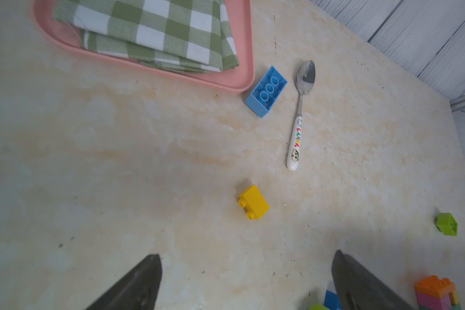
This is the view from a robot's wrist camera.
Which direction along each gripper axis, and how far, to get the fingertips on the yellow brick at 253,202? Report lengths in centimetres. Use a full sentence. Go 1.3 centimeters to the right, 4.9 centimeters down and 10.0 centimeters forward.
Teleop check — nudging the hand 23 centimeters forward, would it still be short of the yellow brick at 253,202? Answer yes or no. No.
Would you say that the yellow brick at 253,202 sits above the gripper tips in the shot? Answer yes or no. Yes.
